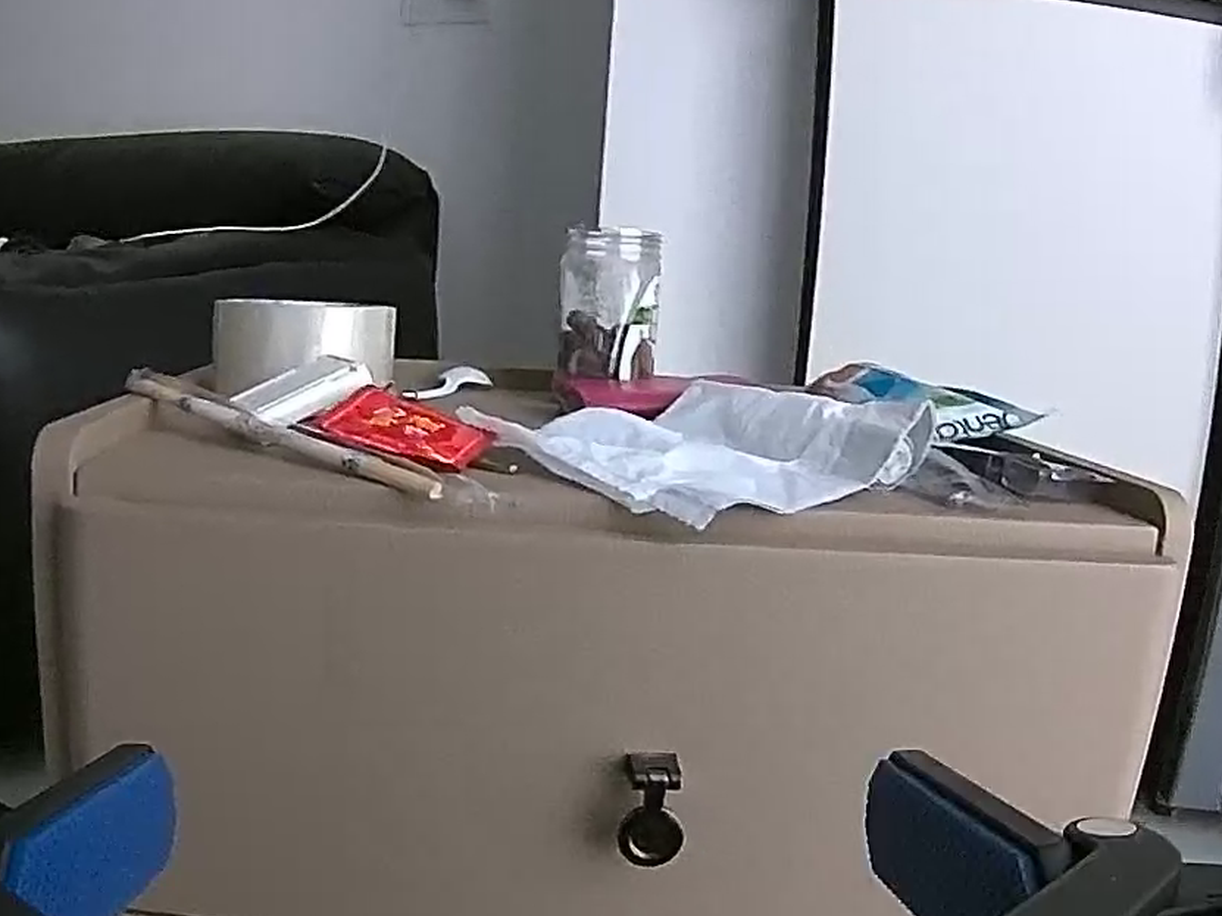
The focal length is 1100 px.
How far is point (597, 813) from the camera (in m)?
0.374
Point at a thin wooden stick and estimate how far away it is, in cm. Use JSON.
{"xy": [283, 434], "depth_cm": 41.0}
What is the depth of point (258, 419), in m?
0.424
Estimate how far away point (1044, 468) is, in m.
0.413
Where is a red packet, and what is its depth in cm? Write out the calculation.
Location: (394, 430)
Opposite edges: (333, 406), (481, 456)
Size in pixels = √((481 - 333)² + (456 - 406)²) = 156 px
Real size ≈ 6.0 cm
Distance from the camera = focal length × real size / size in pixels = 1100 × 6.0 / 156 = 42.3 cm
